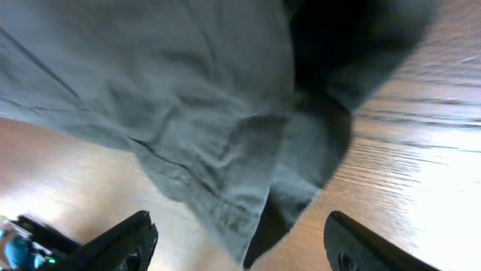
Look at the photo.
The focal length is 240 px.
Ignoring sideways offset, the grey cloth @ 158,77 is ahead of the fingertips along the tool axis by 8 centimeters.
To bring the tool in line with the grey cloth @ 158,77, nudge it left.
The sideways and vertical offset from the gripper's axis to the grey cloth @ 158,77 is 5 centimeters left and 4 centimeters up.
